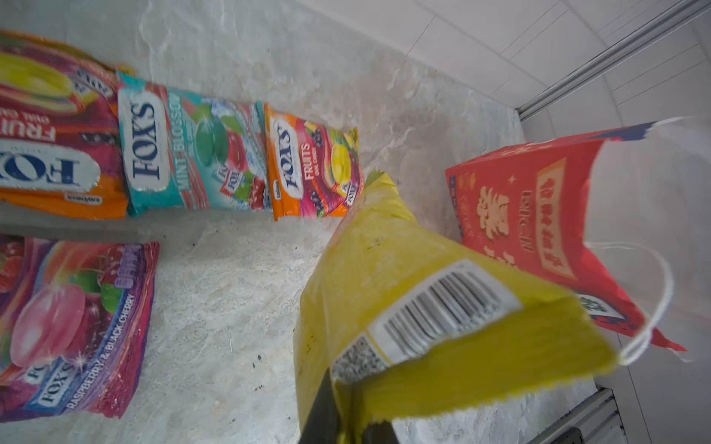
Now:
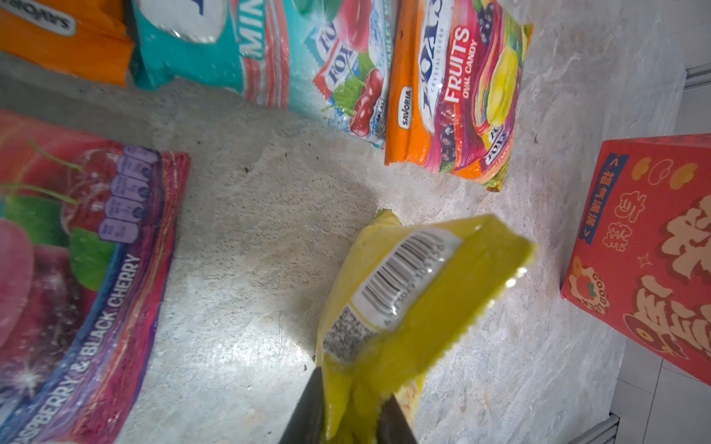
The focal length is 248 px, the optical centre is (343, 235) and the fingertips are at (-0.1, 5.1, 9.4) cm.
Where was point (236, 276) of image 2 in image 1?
[194, 307]
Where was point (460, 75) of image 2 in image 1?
[311, 165]
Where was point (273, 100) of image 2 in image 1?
[202, 205]
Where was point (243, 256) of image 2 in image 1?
[197, 294]
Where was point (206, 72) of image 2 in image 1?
[163, 202]
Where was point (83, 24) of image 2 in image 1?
[105, 198]
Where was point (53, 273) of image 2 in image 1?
[93, 306]
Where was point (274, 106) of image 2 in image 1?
[203, 208]
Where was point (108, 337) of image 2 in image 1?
[119, 340]
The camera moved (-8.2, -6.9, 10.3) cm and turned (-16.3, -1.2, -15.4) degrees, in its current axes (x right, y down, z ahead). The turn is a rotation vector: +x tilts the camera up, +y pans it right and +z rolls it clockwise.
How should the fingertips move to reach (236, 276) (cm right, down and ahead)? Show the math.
Match in image 1: (194, 307)
Lens distortion: small
Without the rotation = (194, 307) rotated by (16.3, 1.2, 15.4) degrees = (200, 195)
Shift in y = 195 - 276 = -81 px
Pixels from centre = 195 - 235 = -40 px
Depth = (focal length * move down - pixels from centre * move ahead) / shift = (248 * (-6.9) - (-40) * 10.3) / (-81) = (-1711.2 - (-412)) / (-81) = -1299.2 / (-81) = 16.0 cm
Right of the camera ≈ -6.9 cm
Down from the camera ≈ 2.4 cm
From the fingertips = (right, down, depth) - fingertips = (-6.9, 2.4, 16.0) - (-0.1, 5.1, 9.4) = (-6.8, -2.7, 6.6) cm
Between the fingers? no
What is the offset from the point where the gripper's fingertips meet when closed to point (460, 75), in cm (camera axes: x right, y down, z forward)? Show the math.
Match in image 1: (311, 165)
Lens distortion: small
Without the rotation = (311, 165) rotated by (16.3, 1.2, 15.4) degrees = (345, 74)
Shift in x = 345 - 460 = -115 px
Pixels from centre = 345 - 343 = 2 px
Depth = (focal length * move right - pixels from centre * move ahead) / shift = (248 * (-8.2) - 2 * 10.3) / (-115) = (-2033.6 - 20.6) / (-115) = -2054.2 / (-115) = 17.9 cm
Right of the camera ≈ 8.4 cm
Down from the camera ≈ -10.9 cm
From the fingertips = (right, down, depth) - fingertips = (8.4, -10.9, 17.9) - (-0.1, 5.1, 9.4) = (8.5, -16.0, 8.5) cm
Between the fingers? no
